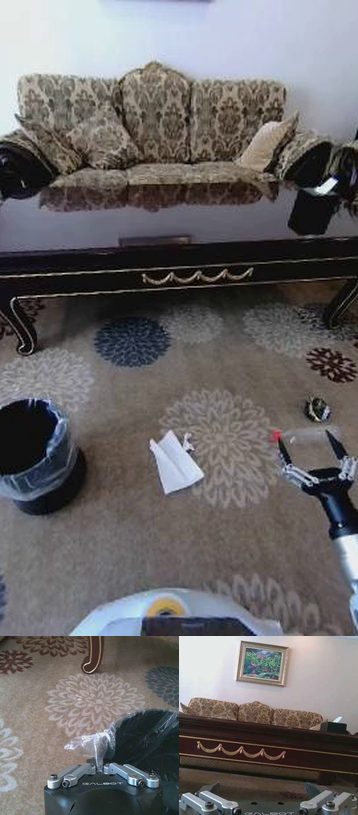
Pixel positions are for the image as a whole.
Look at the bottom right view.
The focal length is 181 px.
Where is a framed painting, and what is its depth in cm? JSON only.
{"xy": [262, 663], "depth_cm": 298.9}
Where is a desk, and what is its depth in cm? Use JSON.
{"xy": [247, 731], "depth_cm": 91.7}
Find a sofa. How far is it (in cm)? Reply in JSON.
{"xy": [247, 713], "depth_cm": 271.9}
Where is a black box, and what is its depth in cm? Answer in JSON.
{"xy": [333, 726], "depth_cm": 111.5}
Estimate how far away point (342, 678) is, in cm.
301.7
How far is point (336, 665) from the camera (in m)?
3.012
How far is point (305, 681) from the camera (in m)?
3.014
